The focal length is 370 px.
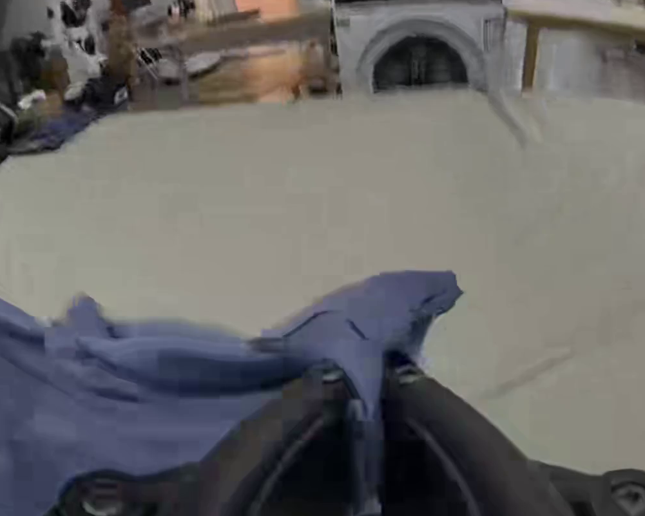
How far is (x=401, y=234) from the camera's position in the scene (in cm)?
45.5

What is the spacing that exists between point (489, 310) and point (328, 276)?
0.181 m

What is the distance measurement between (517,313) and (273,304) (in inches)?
10.22

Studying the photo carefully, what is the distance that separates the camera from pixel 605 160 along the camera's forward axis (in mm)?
494

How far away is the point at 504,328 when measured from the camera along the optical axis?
0.332m

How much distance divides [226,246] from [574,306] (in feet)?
1.412

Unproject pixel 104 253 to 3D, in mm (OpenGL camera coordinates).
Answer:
(-339, -5, -511)

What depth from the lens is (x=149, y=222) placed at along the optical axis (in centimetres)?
55.5

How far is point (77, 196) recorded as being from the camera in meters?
0.664

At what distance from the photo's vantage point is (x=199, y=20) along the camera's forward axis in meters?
1.522

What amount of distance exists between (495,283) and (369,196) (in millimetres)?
229

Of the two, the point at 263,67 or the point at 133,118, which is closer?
the point at 133,118

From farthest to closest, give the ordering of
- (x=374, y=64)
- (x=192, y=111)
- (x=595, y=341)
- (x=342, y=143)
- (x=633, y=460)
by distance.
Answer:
1. (x=374, y=64)
2. (x=192, y=111)
3. (x=342, y=143)
4. (x=595, y=341)
5. (x=633, y=460)

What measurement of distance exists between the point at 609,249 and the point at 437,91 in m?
0.606

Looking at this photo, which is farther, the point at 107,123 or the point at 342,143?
the point at 107,123

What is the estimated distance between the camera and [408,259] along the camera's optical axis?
42.1 centimetres

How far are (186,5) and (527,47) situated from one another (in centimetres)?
347.4

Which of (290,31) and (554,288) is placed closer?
(554,288)

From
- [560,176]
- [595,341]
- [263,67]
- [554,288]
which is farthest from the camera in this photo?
[263,67]

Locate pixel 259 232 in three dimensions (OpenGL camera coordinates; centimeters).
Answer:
(-8.7, 3.4, -50.1)

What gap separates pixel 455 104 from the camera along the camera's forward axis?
73.3cm

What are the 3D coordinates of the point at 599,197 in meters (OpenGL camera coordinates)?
(0.408, 0.074, -0.432)

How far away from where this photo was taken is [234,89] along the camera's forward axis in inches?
60.20
